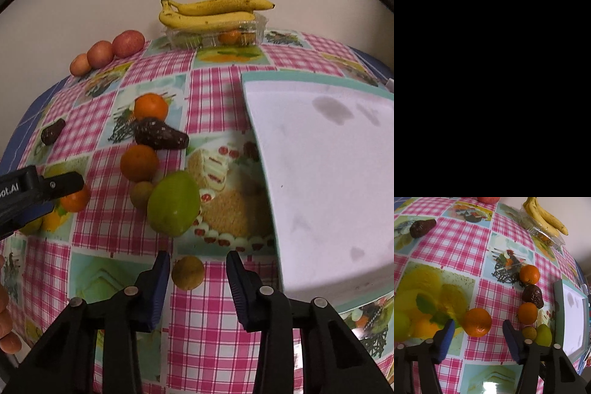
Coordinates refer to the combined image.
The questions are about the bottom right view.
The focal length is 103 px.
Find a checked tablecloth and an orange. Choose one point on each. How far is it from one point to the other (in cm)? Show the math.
Checked tablecloth: pixel (449, 246), depth ≈ 16.4 cm
Orange: pixel (477, 322), depth ≈ 11.4 cm
Difference across the image ≈ 12.7 cm
Depth difference = 16.4 - 11.4 = 5.0 cm
Distance = √(difference across the image² + depth difference²) = √(12.7² + 5.0²) = 13.6 cm
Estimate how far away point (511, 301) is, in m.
0.170
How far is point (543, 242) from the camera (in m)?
0.271
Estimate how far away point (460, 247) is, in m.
0.170
